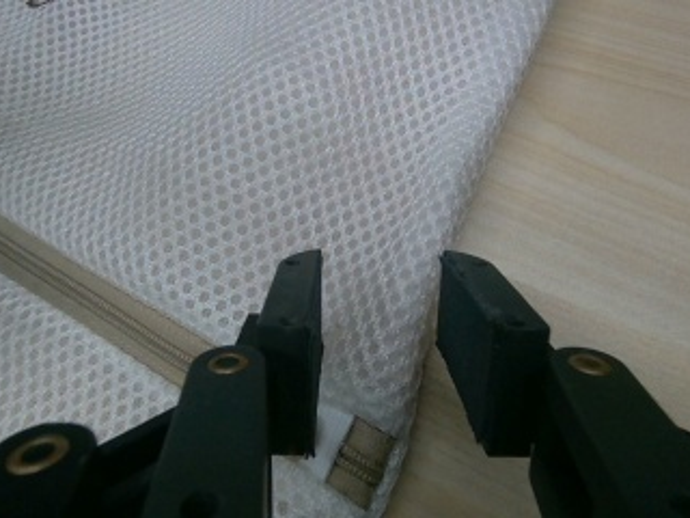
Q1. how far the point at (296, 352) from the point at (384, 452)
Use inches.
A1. around 1.5 in

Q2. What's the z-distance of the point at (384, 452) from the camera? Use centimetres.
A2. around 9.5 cm

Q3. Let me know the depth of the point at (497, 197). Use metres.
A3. around 0.141 m

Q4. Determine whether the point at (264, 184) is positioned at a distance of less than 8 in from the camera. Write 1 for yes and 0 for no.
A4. 1

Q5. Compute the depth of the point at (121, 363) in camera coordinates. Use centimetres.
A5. around 11.3 cm

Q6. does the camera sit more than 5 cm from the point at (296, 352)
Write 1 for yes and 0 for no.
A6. 1

